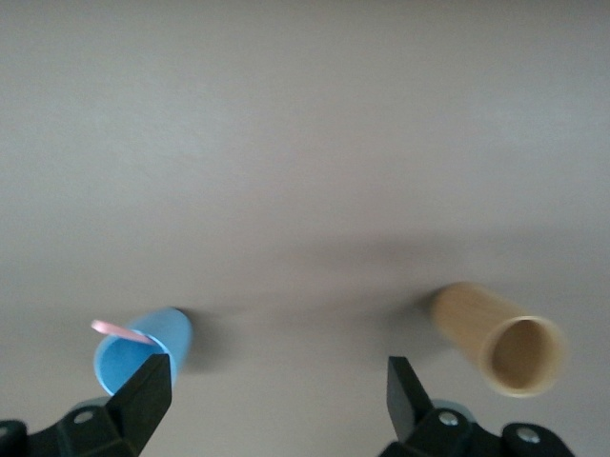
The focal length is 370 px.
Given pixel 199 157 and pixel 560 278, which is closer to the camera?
pixel 199 157

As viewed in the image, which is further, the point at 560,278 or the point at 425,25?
the point at 560,278

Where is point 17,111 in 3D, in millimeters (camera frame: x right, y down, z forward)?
(-341, -139, 429)

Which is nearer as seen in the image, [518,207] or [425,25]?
[425,25]

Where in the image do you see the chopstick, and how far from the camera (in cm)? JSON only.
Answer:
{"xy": [122, 330], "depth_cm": 35.5}

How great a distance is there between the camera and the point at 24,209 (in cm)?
44.5

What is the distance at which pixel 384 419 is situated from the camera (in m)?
0.50

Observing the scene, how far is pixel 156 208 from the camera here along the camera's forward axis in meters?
0.45

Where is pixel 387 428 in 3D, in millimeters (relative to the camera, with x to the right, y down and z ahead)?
(109, 271, 499)

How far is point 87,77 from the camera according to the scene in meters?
0.43

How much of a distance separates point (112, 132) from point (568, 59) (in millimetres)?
549

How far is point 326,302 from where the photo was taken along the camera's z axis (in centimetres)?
47.1

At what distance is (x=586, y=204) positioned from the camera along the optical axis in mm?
460

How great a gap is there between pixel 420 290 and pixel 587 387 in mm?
274

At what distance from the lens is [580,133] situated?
0.45 meters

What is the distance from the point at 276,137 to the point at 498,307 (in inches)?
12.07

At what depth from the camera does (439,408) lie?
0.364 ft

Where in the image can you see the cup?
(144, 350)

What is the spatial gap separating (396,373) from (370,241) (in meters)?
0.33
